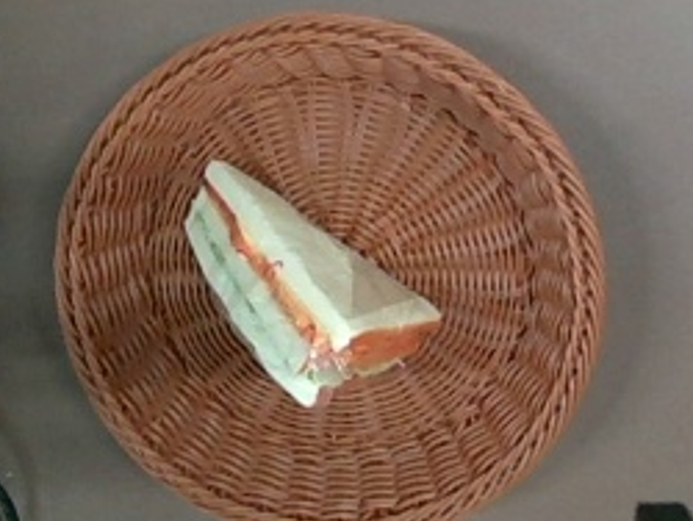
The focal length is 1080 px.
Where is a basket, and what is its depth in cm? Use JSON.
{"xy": [480, 425], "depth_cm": 60.8}
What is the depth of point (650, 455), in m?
0.637
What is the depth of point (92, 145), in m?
0.564
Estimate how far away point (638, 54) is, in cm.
59.3
